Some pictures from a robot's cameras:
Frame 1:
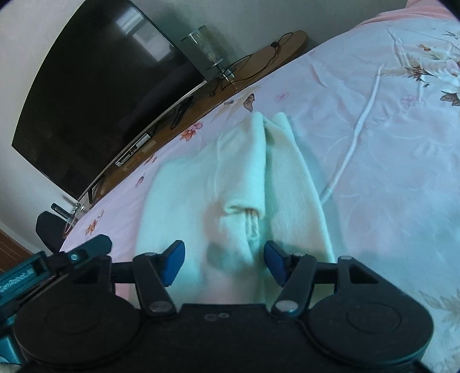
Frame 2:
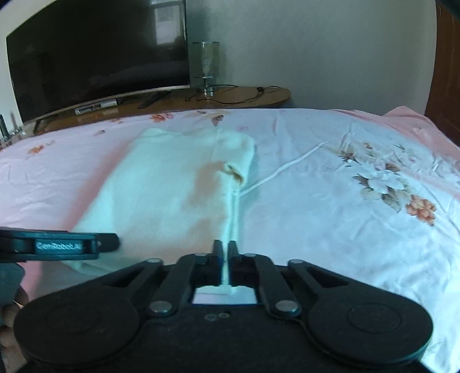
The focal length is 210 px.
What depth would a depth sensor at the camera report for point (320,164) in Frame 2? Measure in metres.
The camera is 0.328 metres from point (320,164) in Frame 2.

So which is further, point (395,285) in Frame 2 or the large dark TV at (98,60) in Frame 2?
It's the large dark TV at (98,60) in Frame 2.

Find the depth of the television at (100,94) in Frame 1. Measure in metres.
It's 0.777 metres away.

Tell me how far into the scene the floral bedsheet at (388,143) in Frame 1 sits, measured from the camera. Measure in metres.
The depth is 0.150 metres.

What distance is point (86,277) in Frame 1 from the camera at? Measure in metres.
0.069 metres from the camera.

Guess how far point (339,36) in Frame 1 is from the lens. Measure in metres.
It's 0.323 metres away.

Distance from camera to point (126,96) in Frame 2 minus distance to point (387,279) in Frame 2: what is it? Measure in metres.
Depth difference is 0.720 metres.

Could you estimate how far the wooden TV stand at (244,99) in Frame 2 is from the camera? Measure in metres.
Looks like 0.886 metres.

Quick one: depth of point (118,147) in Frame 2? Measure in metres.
Roughly 0.386 metres from the viewpoint.

